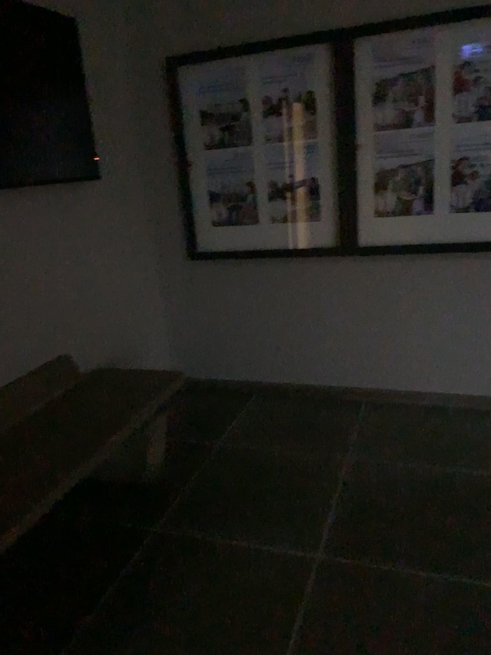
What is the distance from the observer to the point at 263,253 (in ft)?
10.3

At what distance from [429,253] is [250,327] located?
44.8 inches

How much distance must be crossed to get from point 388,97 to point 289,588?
2.28 m

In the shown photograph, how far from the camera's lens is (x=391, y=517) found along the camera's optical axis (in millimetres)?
2174

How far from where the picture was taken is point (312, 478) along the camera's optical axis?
2488 mm

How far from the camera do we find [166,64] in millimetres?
3068

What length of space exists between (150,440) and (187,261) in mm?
1131

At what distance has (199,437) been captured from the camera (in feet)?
9.67

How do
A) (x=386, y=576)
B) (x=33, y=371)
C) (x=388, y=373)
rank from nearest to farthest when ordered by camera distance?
(x=386, y=576)
(x=33, y=371)
(x=388, y=373)

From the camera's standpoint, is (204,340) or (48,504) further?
(204,340)

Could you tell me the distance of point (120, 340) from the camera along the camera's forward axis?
3.17m

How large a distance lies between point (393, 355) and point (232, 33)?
1.99m

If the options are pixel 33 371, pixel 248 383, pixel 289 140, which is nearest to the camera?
pixel 33 371

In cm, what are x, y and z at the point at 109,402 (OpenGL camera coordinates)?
(-59, -36, -238)

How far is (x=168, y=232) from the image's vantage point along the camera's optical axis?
3.34 metres

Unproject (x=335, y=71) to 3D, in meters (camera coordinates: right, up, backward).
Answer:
(0.46, 1.26, -2.76)

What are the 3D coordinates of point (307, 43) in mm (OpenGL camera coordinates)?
(318, 1409, -2762)

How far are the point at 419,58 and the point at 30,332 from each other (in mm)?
2230

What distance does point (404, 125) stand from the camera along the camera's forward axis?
273cm

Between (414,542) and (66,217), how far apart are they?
6.92 feet

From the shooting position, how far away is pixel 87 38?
2.92 metres

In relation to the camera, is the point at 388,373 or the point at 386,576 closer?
the point at 386,576

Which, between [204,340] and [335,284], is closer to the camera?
[335,284]
